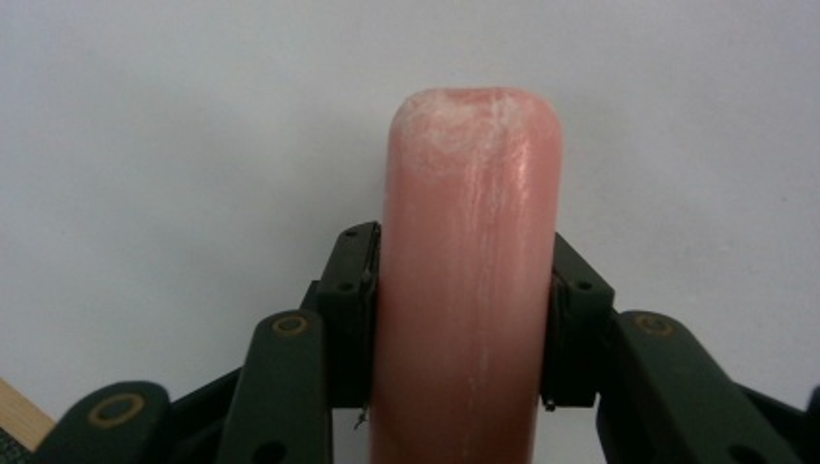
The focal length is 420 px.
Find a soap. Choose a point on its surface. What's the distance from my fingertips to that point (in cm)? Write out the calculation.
Where the fingertips would meet: at (442, 256), depth: about 11.2 cm
Soap: at (474, 147), depth: about 6.8 cm
Forward = object depth - fingertip depth = 6.8 - 11.2 = -4.4 cm
Right of the fingertips: about 0.2 cm
Down from the fingertips: about -2.0 cm
Total distance = sqrt(forward^2 + right^2 + down^2) = sqrt((-4.4)^2 + 0.2^2 + (-2.0)^2) = 4.8 cm
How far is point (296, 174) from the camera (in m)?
0.121
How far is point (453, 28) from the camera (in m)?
0.117
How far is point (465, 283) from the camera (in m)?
0.070
